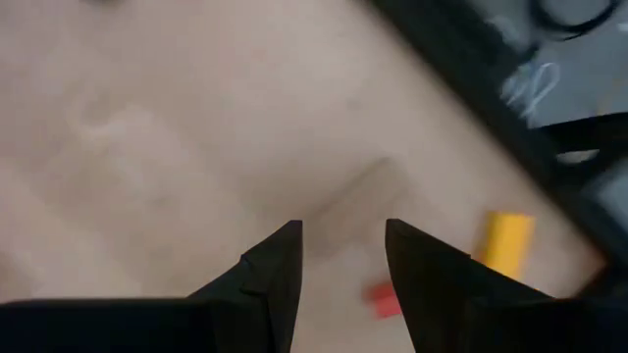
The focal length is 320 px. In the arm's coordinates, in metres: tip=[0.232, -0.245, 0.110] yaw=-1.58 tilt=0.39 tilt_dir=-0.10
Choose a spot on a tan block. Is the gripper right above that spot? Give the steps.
Tan block: at (356, 199)
Going straight down, the gripper lands at: (324, 208)
Gap right in the image ~ 0.023 m
Gap up in the image ~ 0.006 m
Image right, in the arm's axes = (cos(yaw), sin(yaw)) = (cos(-1.58), sin(-1.58)) = (-0.009, -1.000)
Image up, in the arm's axes = (-sin(yaw), cos(yaw)) = (1.000, -0.009)
Move = gap right * image right + gap up * image up = 0.023 * (-0.009, -1.000) + 0.006 * (1.000, -0.009) = (0.006, -0.023) m
New position = tip + move = (0.232, -0.245) + (0.006, -0.023) = (0.238, -0.268) m
Length of the move = sqrt(0.006**2 + (-0.023)**2) = 0.024 m
Lined up (within 0.02 m)? 0.024 >= 0.02, so no
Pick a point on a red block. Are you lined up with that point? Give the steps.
Red block: at (383, 298)
Going straight down, the gripper lands at: (324, 208)
Gap right in the image ~ 0.042 m
Gap up in the image ~ -0.063 m
Image right, in the arm's axes = (cos(yaw), sin(yaw)) = (cos(-1.58), sin(-1.58)) = (-0.009, -1.000)
Image up, in the arm's axes = (-sin(yaw), cos(yaw)) = (1.000, -0.009)
Move = gap right * image right + gap up * image up = 0.042 * (-0.009, -1.000) + (-0.063) * (1.000, -0.009) = (-0.063, -0.041) m
New position = tip + move = (0.232, -0.245) + (-0.063, -0.041) = (0.169, -0.286) m
Length of the move = sqrt((-0.063)**2 + (-0.041)**2) = 0.075 m
Lined up (within 0.02 m)? 0.075 >= 0.02, so no
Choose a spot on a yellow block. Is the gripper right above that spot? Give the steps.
Yellow block: at (507, 243)
Going straight down, the gripper lands at: (324, 208)
Gap right in the image ~ 0.126 m
Gap up in the image ~ -0.023 m
Image right, in the arm's axes = (cos(yaw), sin(yaw)) = (cos(-1.58), sin(-1.58)) = (-0.009, -1.000)
Image up, in the arm's axes = (-sin(yaw), cos(yaw)) = (1.000, -0.009)
Move = gap right * image right + gap up * image up = 0.126 * (-0.009, -1.000) + (-0.023) * (1.000, -0.009) = (-0.024, -0.126) m
New position = tip + move = (0.232, -0.245) + (-0.024, -0.126) = (0.208, -0.371) m
Length of the move = sqrt((-0.024)**2 + (-0.126)**2) = 0.128 m
Lined up (within 0.02 m)? 0.128 >= 0.02, so no
